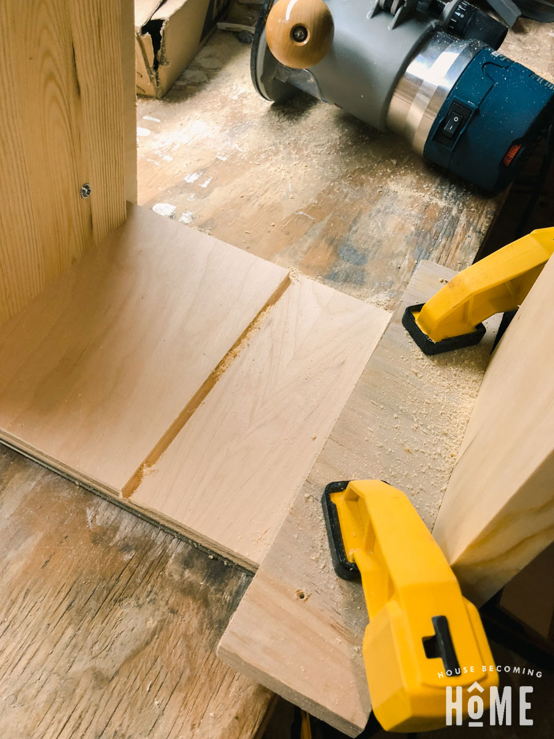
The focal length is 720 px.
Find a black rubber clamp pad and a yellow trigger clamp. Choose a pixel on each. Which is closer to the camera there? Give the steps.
Black rubber clamp pad: at (337, 533), depth ≈ 41.1 cm
Yellow trigger clamp: at (405, 606), depth ≈ 34.6 cm
Depths: 34.6 < 41.1
Closer to the camera: yellow trigger clamp
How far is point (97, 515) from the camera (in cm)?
46.1
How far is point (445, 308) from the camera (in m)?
0.476
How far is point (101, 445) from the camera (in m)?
0.453
